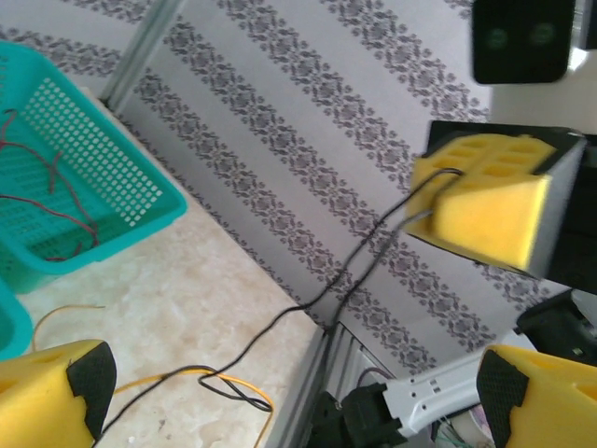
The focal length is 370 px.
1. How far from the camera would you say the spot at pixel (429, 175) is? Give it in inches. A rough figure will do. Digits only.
6
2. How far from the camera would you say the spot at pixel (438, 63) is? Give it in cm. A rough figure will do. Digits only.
63
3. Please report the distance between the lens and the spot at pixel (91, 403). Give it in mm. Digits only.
86
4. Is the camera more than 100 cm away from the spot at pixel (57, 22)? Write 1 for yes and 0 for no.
0
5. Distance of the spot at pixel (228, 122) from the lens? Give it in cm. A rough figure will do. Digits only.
78
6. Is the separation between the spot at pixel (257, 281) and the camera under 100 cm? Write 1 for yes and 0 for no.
1
